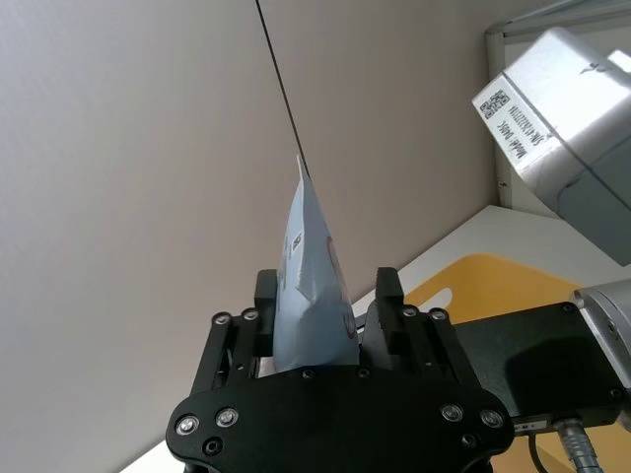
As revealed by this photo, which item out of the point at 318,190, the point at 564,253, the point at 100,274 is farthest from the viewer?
the point at 564,253

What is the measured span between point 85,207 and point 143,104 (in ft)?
0.419

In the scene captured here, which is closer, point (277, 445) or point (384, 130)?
point (277, 445)

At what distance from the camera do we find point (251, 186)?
52.6 centimetres

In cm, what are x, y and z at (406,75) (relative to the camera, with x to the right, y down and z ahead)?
(14.9, -26.3, 62.6)

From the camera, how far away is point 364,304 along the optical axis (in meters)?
0.692

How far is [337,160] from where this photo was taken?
1.963 ft

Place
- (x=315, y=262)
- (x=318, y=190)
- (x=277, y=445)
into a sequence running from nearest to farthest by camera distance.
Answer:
(x=277, y=445) → (x=315, y=262) → (x=318, y=190)

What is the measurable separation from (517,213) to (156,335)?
73.3 cm

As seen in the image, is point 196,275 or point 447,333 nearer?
point 447,333

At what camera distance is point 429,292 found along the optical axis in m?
0.517

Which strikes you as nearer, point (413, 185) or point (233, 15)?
point (233, 15)

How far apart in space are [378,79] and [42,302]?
53.1 centimetres

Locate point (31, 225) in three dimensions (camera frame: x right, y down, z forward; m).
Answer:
(-0.288, -0.013, 0.390)

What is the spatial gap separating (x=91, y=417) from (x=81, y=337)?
110 millimetres

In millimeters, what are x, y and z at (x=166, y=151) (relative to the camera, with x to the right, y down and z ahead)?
(-172, -100, 448)

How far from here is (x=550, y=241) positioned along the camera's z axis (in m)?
0.711

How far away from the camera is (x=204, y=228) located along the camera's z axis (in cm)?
50.1

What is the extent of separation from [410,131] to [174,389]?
0.550m

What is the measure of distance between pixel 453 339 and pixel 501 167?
30.99 inches

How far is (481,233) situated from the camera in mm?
793

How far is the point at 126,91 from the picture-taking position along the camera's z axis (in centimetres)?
40.8

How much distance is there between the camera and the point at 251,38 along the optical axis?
46.8 centimetres
